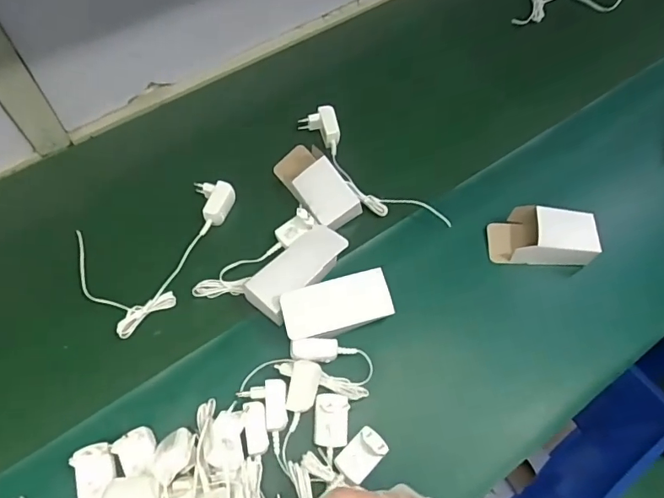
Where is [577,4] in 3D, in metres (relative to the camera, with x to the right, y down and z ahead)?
(0.509, -0.509, 1.035)

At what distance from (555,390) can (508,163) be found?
36.4cm

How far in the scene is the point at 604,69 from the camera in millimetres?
952

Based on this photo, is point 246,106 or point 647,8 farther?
point 647,8

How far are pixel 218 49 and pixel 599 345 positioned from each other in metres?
0.797

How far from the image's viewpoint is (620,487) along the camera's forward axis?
3.399ft

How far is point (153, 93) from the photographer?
31.91 inches

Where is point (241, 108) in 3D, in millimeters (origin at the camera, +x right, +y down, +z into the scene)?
(-162, -251, 852)

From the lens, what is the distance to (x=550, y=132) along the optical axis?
83.6cm

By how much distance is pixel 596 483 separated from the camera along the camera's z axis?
1.199 metres

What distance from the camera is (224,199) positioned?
704mm

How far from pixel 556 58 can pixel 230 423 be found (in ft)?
2.712

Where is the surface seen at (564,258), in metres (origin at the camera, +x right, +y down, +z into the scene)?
(0.334, 0.014, 0.715)

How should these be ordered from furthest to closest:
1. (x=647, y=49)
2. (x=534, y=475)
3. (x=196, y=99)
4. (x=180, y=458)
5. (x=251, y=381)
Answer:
(x=534, y=475)
(x=647, y=49)
(x=196, y=99)
(x=251, y=381)
(x=180, y=458)

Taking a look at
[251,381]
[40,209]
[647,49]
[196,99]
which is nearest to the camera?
[251,381]

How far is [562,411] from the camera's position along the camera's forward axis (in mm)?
732

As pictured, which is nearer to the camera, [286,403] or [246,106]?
[286,403]

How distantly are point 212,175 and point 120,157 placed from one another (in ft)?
0.503

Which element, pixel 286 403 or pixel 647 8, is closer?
pixel 286 403

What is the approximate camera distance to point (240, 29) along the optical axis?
87.9 centimetres

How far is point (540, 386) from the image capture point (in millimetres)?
736

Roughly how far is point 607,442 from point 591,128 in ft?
2.620

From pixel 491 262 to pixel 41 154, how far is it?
721 millimetres
